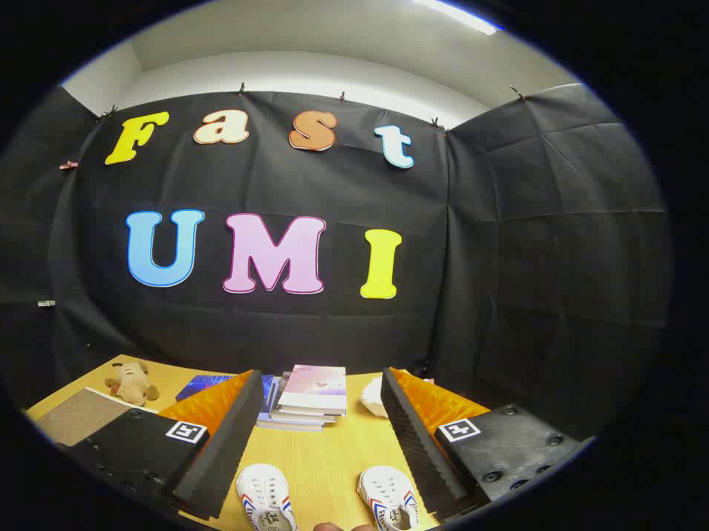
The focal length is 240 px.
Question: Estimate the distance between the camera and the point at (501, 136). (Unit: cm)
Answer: approximately 90.9 centimeters

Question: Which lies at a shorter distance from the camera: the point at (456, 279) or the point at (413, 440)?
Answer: the point at (413, 440)

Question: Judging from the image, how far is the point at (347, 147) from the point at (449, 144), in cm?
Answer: approximately 69.0 centimeters

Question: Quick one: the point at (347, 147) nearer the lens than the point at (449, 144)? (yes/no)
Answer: yes

